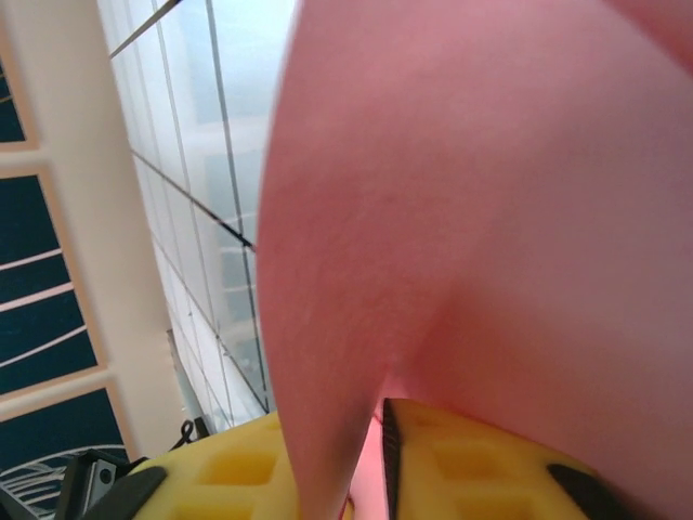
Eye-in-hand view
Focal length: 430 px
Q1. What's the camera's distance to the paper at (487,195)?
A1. 0.065 meters, roughly.

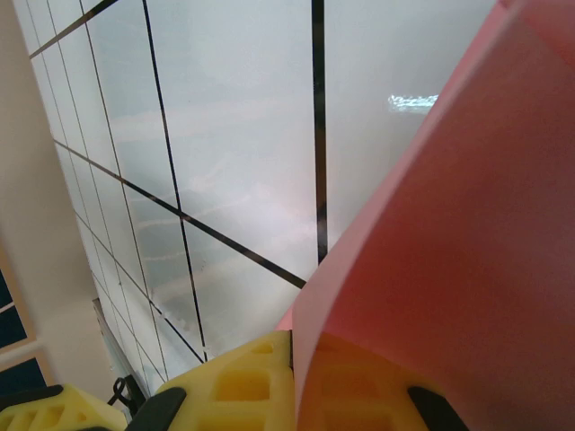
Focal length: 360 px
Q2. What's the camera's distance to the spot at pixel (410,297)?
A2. 0.067 meters, roughly.

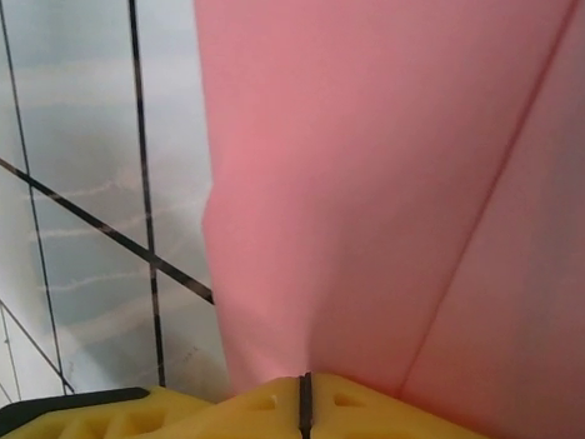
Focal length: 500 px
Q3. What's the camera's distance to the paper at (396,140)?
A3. 0.072 meters, roughly.

